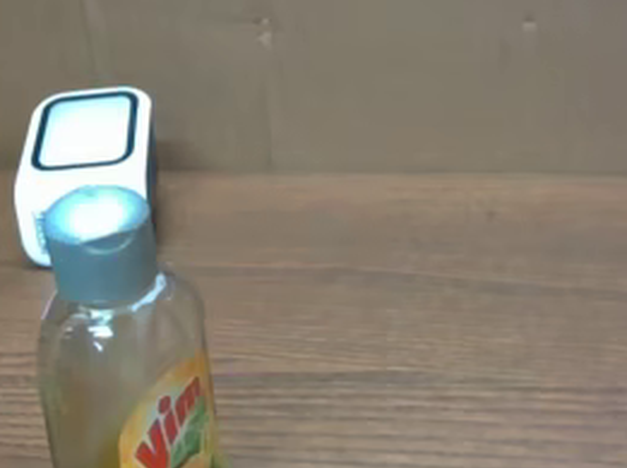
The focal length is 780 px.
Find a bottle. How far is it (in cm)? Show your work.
Pixel: (128, 409)
Opposite edges: (48, 431), (212, 405)
Span in the image = √((212 - 48)² + (431 - 405)²) = 166 px
True span ≈ 5.1 cm
Depth = focal length · true span / span in the image = 780 · 5.1 / 166 = 24.0 cm
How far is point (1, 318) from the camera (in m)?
0.487
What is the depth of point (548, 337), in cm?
41.0
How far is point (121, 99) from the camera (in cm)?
57.2
